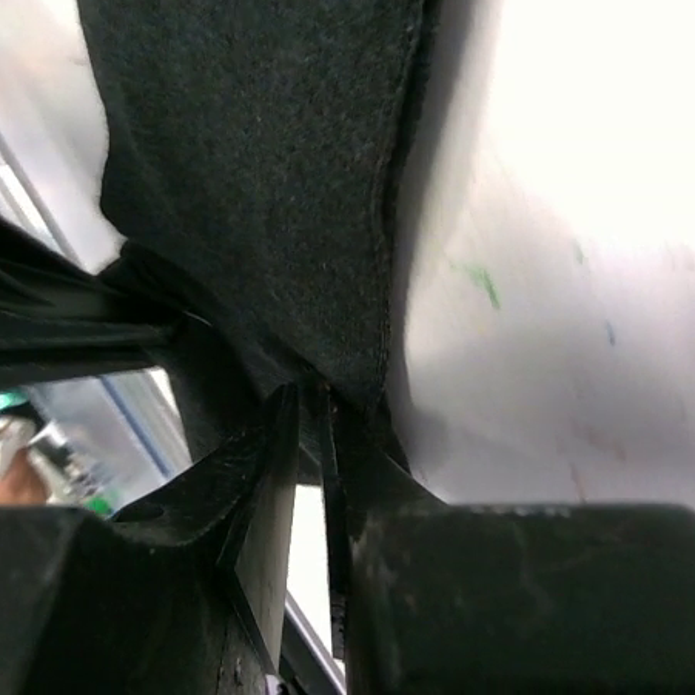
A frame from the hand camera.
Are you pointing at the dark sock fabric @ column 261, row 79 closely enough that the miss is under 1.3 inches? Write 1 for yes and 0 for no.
0

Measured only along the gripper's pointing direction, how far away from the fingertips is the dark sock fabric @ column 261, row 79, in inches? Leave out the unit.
0.6

